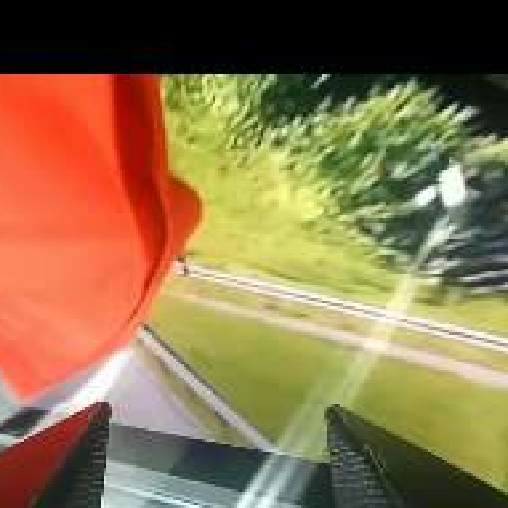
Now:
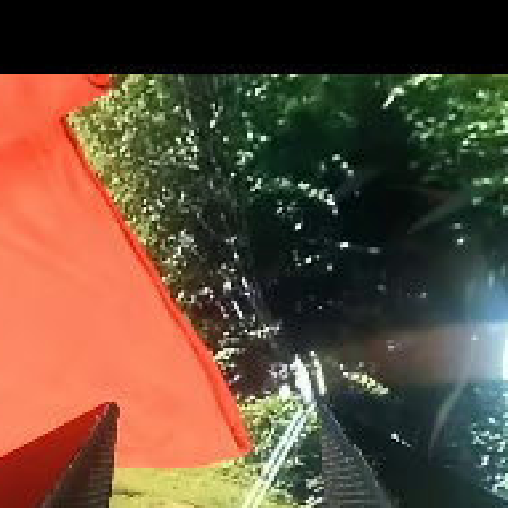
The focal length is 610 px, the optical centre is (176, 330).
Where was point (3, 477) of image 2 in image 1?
on the gripper
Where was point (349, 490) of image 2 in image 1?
on the gripper
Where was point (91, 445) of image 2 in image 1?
on the gripper
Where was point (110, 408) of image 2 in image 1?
on the gripper
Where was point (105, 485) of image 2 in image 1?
on the gripper
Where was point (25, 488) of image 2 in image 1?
on the gripper
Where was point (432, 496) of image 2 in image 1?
on the gripper
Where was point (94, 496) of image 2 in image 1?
on the gripper
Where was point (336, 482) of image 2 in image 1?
on the gripper
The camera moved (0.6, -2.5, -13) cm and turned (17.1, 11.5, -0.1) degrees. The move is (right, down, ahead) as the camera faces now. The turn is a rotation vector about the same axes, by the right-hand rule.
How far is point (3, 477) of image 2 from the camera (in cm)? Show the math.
In image 1: it moves with the camera, so can't triangulate
Estimated depth ≈ 11.6 cm
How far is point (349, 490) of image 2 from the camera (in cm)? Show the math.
In image 1: it moves with the camera, so can't triangulate
Estimated depth ≈ 14.5 cm
